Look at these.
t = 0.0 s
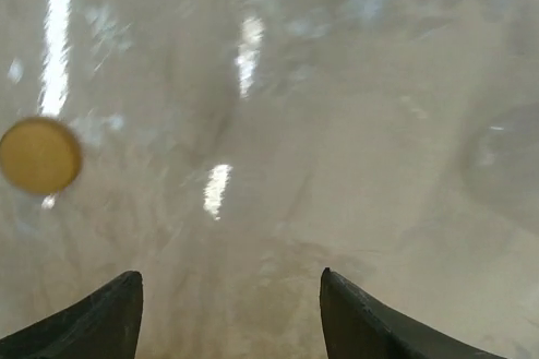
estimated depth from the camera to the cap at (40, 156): 0.222 m
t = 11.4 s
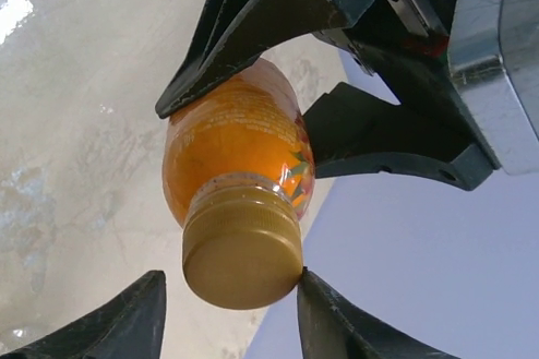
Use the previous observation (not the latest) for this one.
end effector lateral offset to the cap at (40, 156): Left 0.099 m
